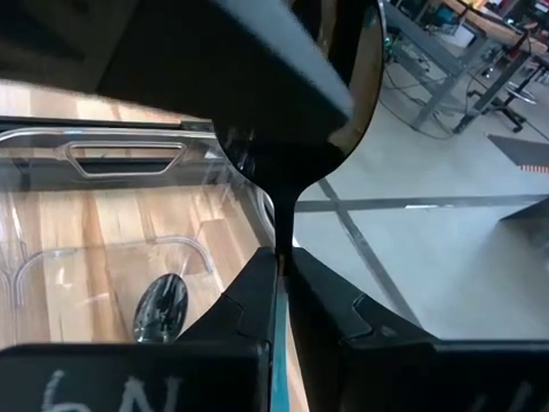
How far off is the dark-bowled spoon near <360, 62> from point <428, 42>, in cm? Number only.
324.9
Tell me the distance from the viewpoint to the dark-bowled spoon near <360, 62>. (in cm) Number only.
8.1
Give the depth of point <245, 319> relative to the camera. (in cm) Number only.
6.4
